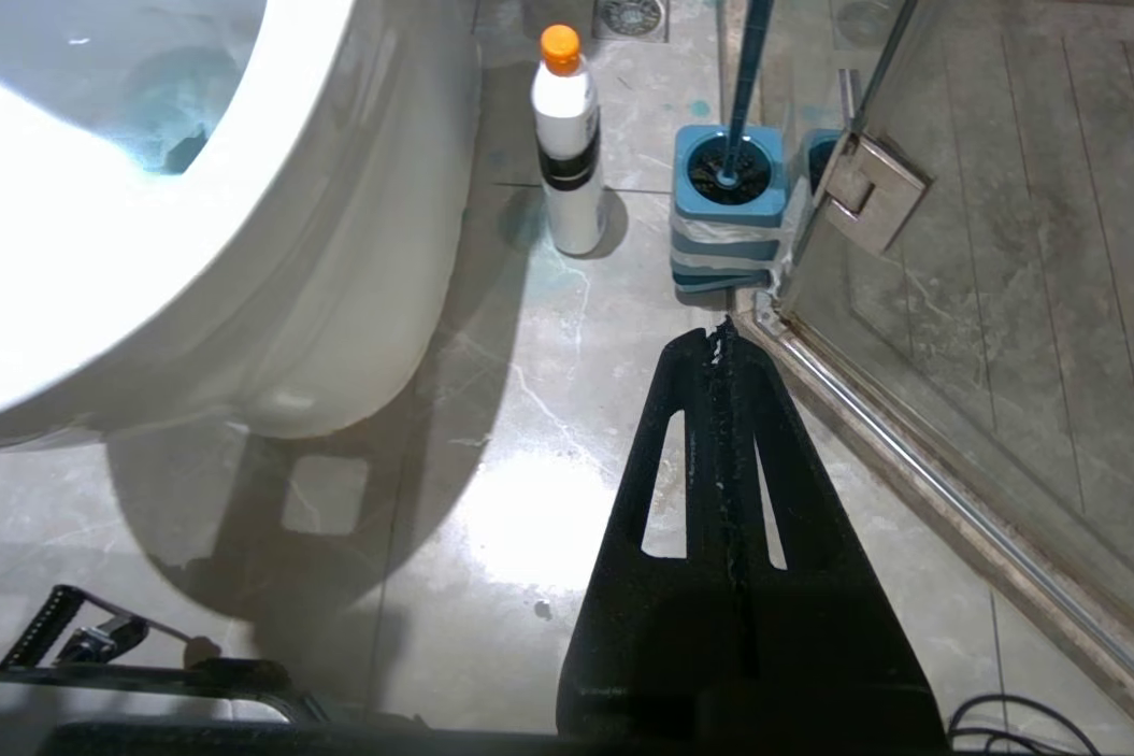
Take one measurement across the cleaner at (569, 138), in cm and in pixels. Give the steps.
Physical size ≈ 5.5 cm
Opposite edges: (538, 143), (598, 135)
Apparent size = √((598 − 538)² + (143 − 135)²) = 61 px
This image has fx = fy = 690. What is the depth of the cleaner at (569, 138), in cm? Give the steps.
Distance from the camera = focal length × physical size ÷ apparent size = 690 × 5.5 ÷ 61 = 62.2 cm
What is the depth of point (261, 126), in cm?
35.5
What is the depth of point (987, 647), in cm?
65.5
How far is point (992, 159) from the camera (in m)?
0.381
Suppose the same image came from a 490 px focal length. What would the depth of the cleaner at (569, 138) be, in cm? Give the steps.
Distance from the camera = focal length × physical size ÷ apparent size = 490 × 5.5 ÷ 61 = 44.2 cm
